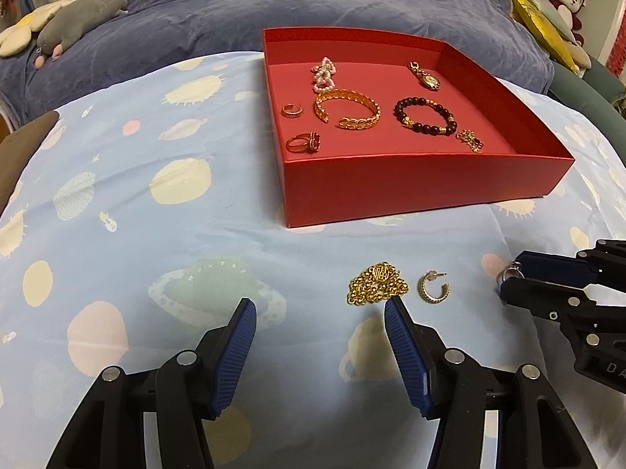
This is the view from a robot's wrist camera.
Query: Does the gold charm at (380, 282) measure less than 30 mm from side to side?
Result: yes
